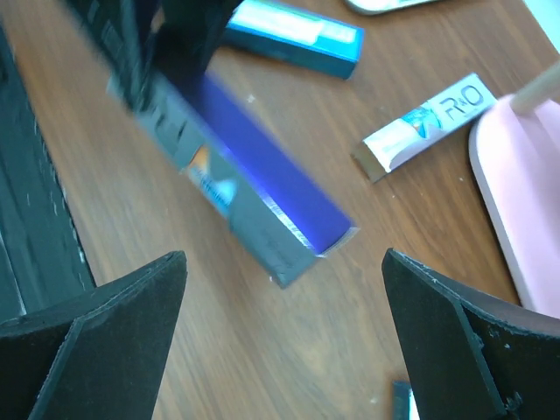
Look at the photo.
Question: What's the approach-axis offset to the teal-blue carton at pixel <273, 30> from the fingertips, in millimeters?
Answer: 336 millimeters.

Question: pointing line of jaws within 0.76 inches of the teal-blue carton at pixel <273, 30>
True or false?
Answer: False.

